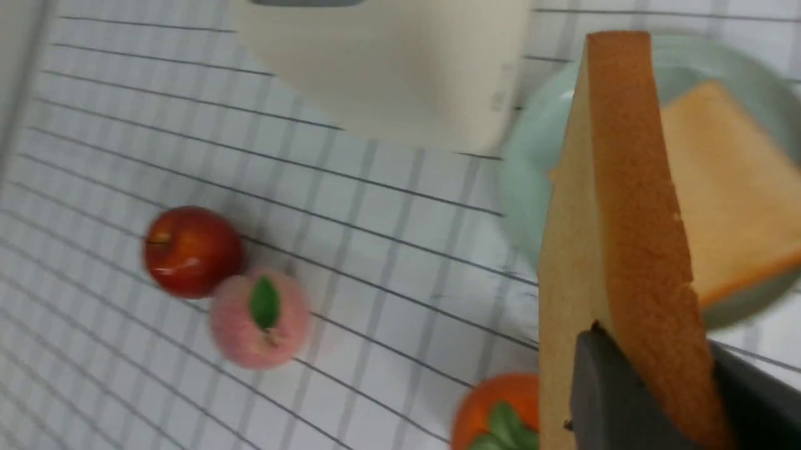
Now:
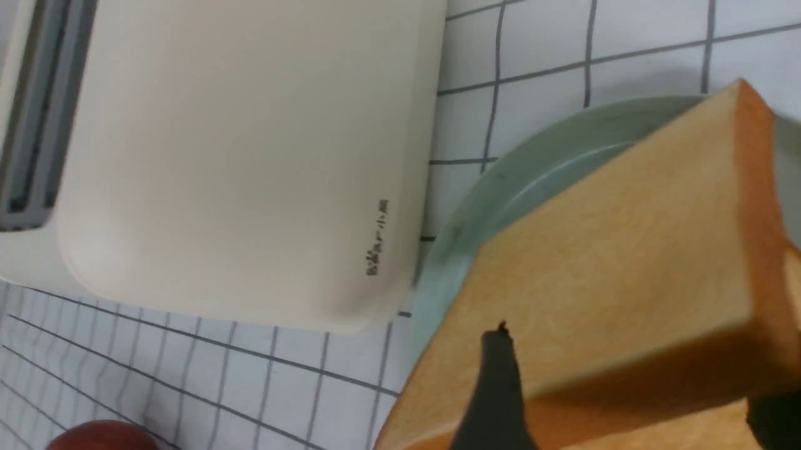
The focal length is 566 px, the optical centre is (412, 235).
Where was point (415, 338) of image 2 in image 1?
[503, 167]
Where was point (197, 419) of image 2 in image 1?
[283, 221]
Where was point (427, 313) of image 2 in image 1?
[515, 153]
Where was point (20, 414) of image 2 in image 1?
[45, 216]
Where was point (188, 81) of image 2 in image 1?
out of view
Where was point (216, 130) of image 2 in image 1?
out of view
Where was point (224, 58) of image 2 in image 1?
out of view
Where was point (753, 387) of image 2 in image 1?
on the gripper
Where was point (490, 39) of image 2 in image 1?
out of view
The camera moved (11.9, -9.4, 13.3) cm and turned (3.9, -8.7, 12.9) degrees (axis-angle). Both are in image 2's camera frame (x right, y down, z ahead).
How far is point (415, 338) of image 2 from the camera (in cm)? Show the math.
Same point in image 1: (503, 167)
Lens distortion: small
With the camera's turn undone = (503, 167) rotated by (-3.9, 8.7, -12.9) degrees = (578, 175)
Shift in x = 578 − 415 = 163 px
Pixels from centre = 578 − 412 = 166 px
Depth = (focal length × move right − pixels from centre × move ahead) / shift = (566 × 11.9 − 166 × 13.3) / 163 = (6735.4 − 2207.8) / 163 = 4527.6 / 163 = 27.8 cm
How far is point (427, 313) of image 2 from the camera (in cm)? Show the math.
Same point in image 1: (515, 153)
Lens distortion: small
With the camera's turn undone = (515, 153) rotated by (-3.9, 8.7, -12.9) degrees = (587, 158)
Shift in x = 587 − 427 = 160 px
Pixels from centre = 587 − 412 = 175 px
Depth = (focal length × move right − pixels from centre × move ahead) / shift = (566 × 11.9 − 175 × 13.3) / 160 = (6735.4 − 2327.5) / 160 = 4407.9 / 160 = 27.5 cm
